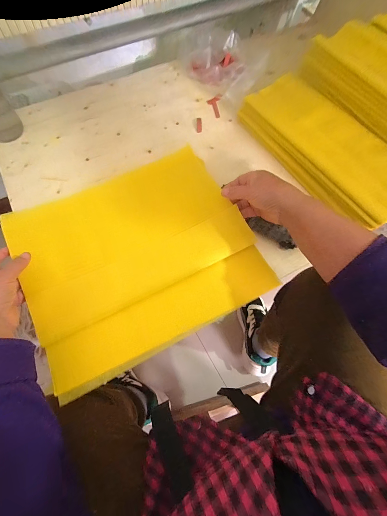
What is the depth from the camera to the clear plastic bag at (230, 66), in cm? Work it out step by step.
Edges: (187, 37), (257, 80)
Real size across the line of sight ≈ 20.2 cm
Size in pixels = √((257 - 187)² + (80 - 37)²) = 82 px
Focal length ≈ 230 px
Distance from the camera = focal length · real size / size in pixels = 230 · 20.2 / 82 = 56.7 cm
